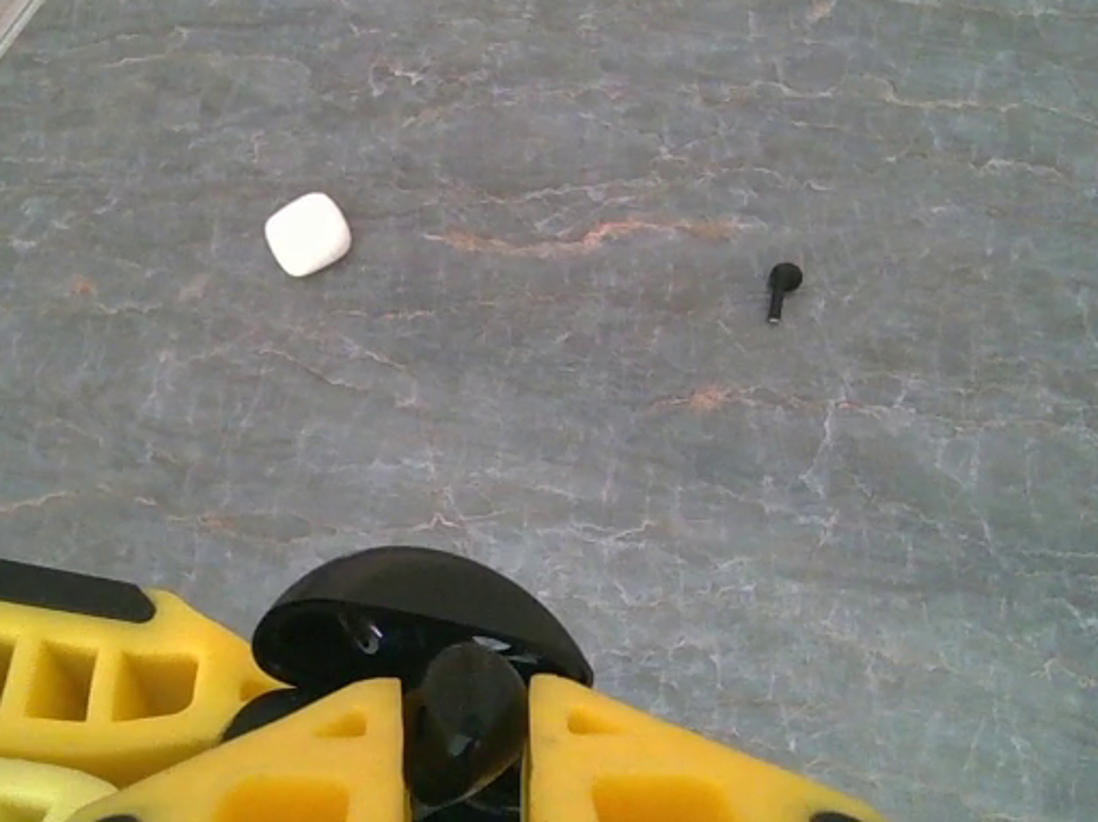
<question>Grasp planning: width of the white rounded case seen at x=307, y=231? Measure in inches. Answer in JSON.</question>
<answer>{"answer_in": 1.9}</answer>
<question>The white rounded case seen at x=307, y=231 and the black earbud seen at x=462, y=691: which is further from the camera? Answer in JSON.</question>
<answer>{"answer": "white rounded case"}</answer>
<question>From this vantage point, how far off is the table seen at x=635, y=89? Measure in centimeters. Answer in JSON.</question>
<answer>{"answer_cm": 50.7}</answer>
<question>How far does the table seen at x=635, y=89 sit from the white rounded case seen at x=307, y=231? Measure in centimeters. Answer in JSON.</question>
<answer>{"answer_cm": 21.5}</answer>
